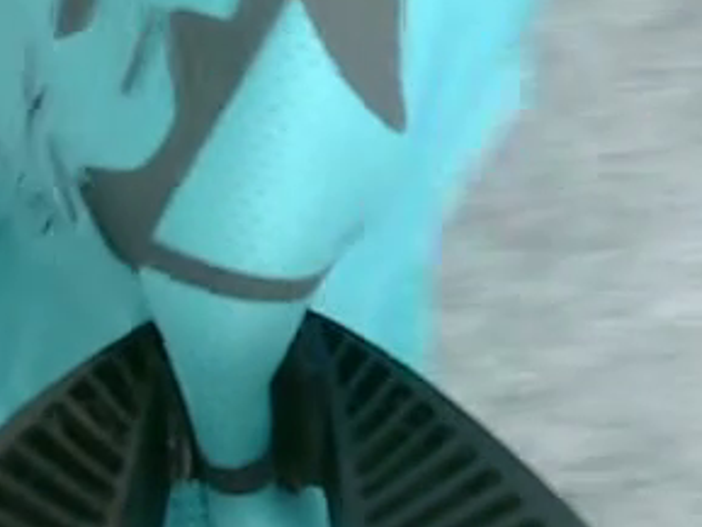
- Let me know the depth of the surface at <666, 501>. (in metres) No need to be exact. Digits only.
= 0.26
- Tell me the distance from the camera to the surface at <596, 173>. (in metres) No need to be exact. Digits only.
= 0.26
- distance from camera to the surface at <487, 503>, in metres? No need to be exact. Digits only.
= 0.10
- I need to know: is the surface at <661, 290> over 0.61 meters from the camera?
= Nope
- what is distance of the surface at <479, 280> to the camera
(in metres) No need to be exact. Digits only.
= 0.26
